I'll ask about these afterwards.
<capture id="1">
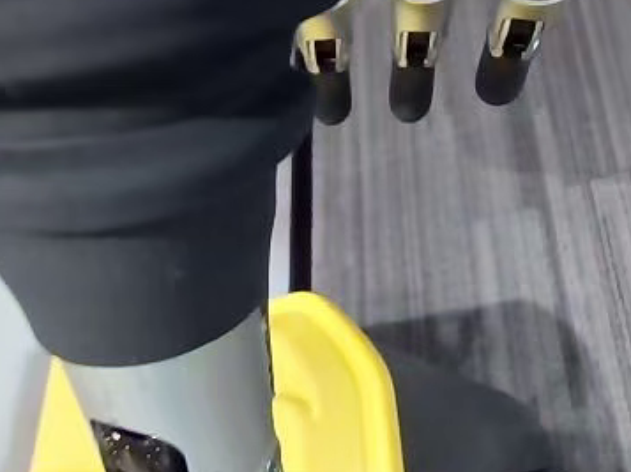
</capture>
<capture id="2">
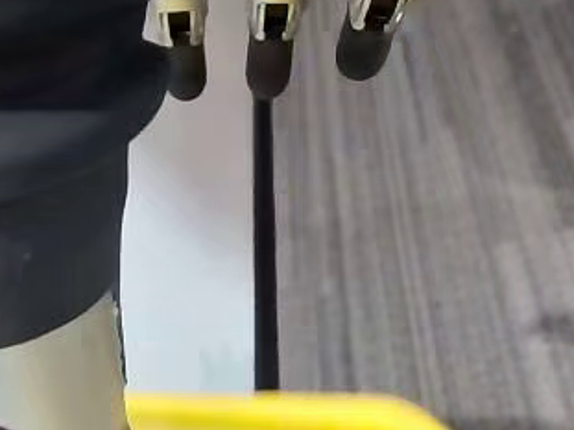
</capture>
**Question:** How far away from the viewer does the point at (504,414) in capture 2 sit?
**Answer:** 61.1 cm

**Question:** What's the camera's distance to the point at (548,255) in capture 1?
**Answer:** 65.4 cm

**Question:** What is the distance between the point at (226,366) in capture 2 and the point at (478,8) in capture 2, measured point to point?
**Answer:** 62.5 cm

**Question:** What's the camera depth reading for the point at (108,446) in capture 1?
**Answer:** 6.2 cm

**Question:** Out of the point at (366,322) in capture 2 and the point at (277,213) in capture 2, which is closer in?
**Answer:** the point at (366,322) in capture 2

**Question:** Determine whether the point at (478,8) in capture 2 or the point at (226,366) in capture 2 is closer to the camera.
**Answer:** the point at (226,366) in capture 2

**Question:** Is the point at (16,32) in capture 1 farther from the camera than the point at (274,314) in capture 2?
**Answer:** no

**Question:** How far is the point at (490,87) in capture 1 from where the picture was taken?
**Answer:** 16.5 cm

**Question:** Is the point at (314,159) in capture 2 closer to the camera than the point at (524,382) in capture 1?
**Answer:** no

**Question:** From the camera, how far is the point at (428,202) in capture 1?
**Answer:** 78.9 cm

